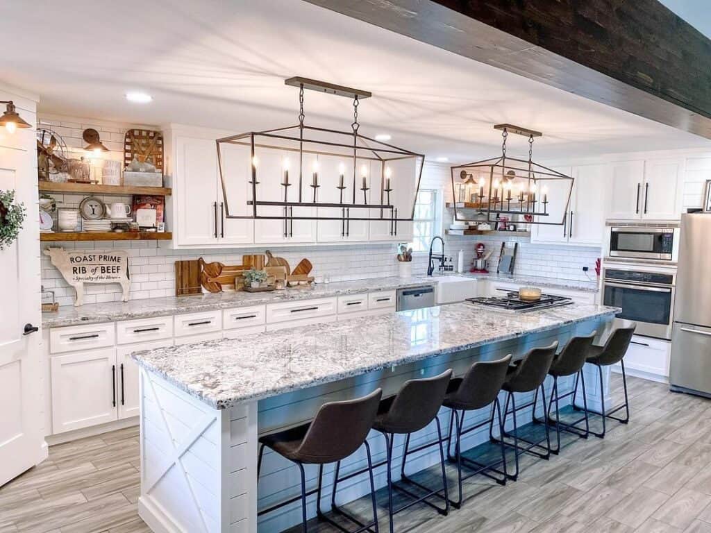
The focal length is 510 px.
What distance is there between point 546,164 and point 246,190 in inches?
146

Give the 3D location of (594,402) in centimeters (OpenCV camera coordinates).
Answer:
(209, 119, 450)

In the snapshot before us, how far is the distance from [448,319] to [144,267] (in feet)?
8.73

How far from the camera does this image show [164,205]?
14.7 ft

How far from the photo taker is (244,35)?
2178mm

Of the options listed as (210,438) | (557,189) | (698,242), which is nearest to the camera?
(210,438)

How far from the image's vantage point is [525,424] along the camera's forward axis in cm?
421

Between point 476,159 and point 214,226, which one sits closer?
point 214,226

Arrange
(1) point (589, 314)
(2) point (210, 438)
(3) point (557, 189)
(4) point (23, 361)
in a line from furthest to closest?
(3) point (557, 189)
(1) point (589, 314)
(4) point (23, 361)
(2) point (210, 438)

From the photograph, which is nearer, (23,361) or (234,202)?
(23,361)

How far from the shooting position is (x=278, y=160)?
495 centimetres

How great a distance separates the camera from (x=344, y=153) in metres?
5.30

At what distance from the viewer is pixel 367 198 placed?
5520 mm

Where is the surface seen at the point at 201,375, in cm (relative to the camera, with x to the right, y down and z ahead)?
(-69, 48, 229)

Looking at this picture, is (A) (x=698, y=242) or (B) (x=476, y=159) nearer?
(A) (x=698, y=242)

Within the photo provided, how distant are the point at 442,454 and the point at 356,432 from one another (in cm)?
91

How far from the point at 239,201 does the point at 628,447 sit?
3.76 meters

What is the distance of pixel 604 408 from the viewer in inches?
174

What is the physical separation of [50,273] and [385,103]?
287cm

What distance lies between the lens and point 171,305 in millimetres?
4188

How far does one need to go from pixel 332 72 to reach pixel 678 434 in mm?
3814

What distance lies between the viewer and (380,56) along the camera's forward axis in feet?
7.97

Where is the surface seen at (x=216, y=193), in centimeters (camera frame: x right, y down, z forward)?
(-124, -65, 459)
